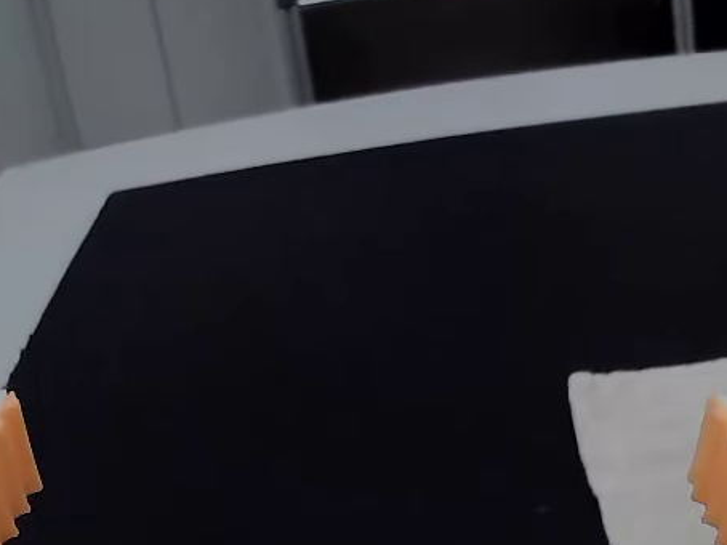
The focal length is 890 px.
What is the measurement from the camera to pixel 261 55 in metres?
3.481

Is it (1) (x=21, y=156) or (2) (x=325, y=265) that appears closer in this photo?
(2) (x=325, y=265)

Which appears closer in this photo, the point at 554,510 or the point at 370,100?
the point at 554,510

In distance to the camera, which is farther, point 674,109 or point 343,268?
point 674,109

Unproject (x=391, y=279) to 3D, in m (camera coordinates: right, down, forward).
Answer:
(0.019, 0.005, 0.610)

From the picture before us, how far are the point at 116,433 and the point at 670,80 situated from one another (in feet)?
2.566

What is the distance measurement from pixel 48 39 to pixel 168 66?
1.856 ft

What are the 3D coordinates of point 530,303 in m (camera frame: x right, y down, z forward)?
(0.106, 0.020, 0.551)

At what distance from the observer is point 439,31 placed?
163.1 centimetres

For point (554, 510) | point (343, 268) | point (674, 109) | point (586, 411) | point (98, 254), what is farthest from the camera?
point (674, 109)

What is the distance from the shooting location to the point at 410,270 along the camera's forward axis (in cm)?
61.9

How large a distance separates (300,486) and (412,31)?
4.385 feet

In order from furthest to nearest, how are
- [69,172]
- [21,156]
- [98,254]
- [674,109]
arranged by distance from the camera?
[21,156]
[69,172]
[674,109]
[98,254]

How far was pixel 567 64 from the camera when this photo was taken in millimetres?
1657

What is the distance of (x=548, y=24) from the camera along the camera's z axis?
63.75 inches

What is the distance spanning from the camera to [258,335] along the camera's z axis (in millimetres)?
567

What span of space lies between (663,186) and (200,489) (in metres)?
0.455

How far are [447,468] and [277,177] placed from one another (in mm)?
472

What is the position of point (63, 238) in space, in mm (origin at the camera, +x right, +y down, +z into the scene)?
(-289, -33, 807)

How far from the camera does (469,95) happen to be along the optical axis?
1034 mm

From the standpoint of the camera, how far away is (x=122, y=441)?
47.9 cm

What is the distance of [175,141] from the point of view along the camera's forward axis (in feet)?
3.423

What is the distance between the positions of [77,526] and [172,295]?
25.3 cm
